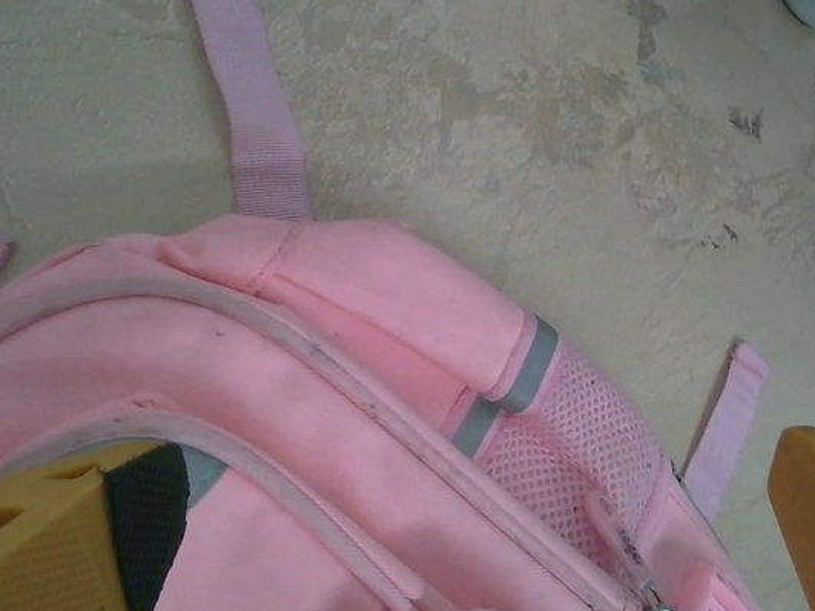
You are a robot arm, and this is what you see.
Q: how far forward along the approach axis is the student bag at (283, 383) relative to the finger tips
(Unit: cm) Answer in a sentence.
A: The approach-axis offset between the TCP and the student bag at (283, 383) is 5 cm.
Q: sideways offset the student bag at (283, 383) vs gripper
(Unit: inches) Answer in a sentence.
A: To line the gripper up with the student bag at (283, 383), it needs to move 2 in left.
